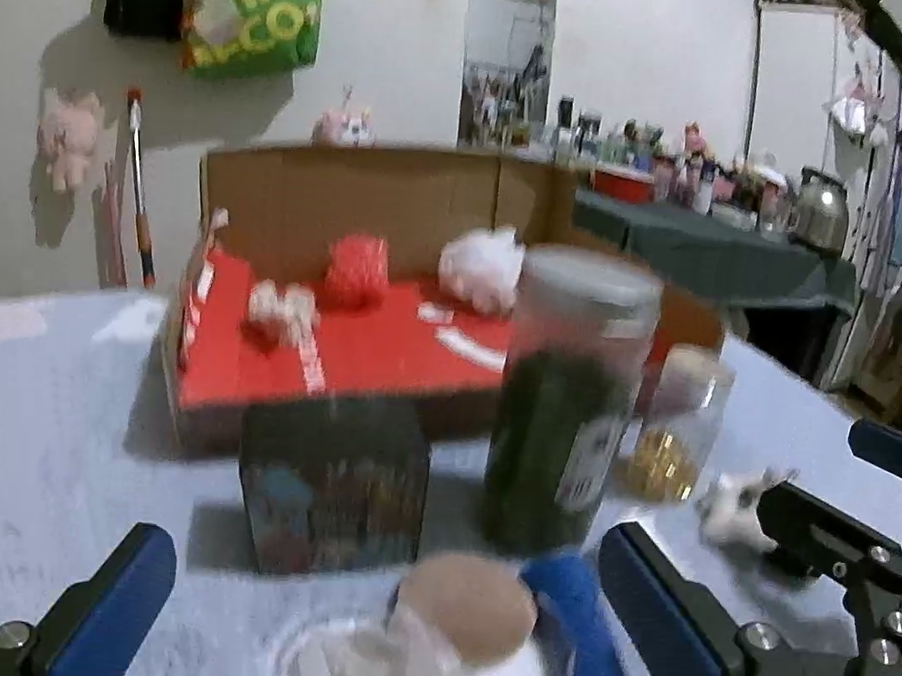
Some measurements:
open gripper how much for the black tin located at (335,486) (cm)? roughly 6.7 cm
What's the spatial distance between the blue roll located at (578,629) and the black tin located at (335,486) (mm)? roughly 105 mm
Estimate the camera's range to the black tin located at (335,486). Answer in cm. roughly 17.9 cm
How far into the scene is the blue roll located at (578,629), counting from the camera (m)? roughly 0.165 m
